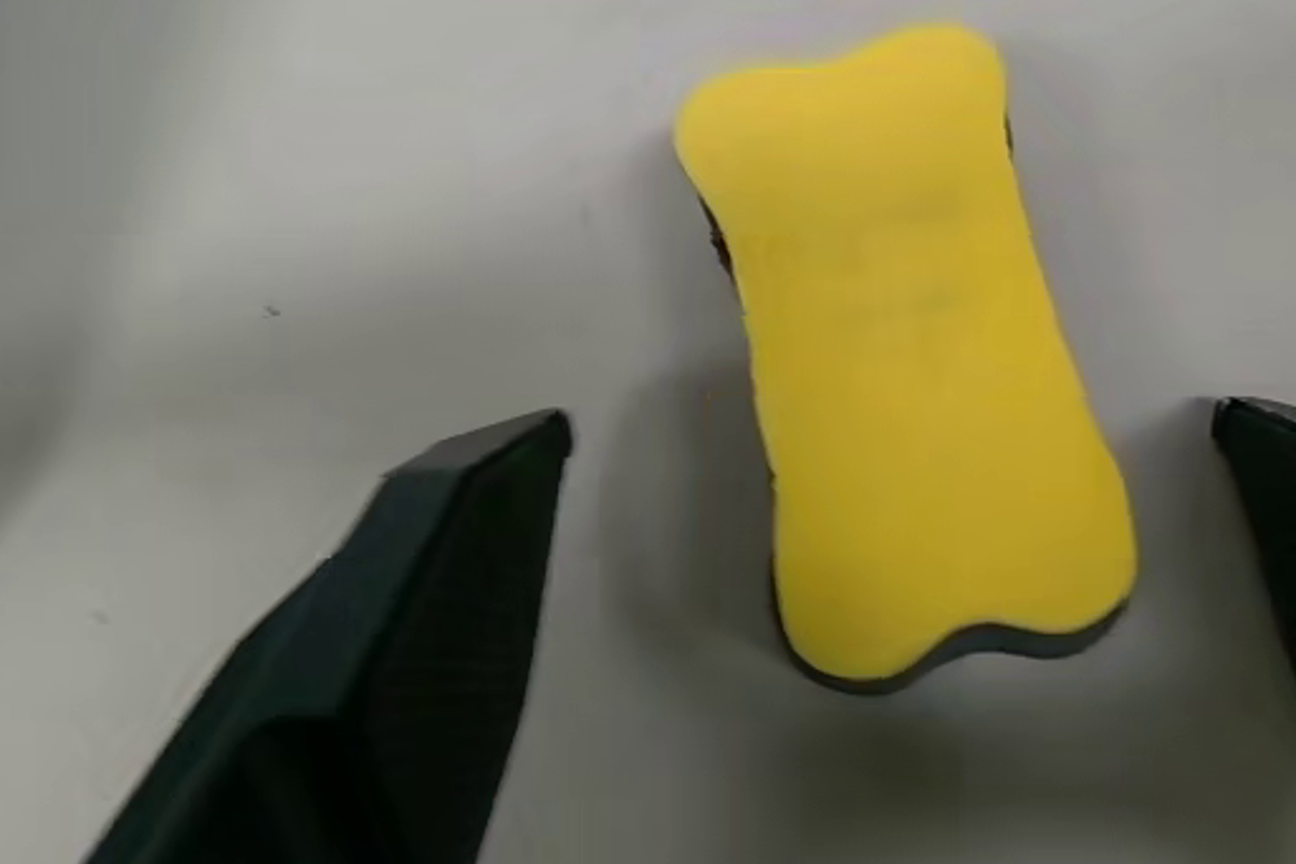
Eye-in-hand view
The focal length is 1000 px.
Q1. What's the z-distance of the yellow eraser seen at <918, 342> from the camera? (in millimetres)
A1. 96 millimetres.

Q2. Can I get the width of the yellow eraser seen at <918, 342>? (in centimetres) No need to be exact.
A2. 3 centimetres.

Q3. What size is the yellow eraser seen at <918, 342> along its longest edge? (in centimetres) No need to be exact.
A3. 7 centimetres.

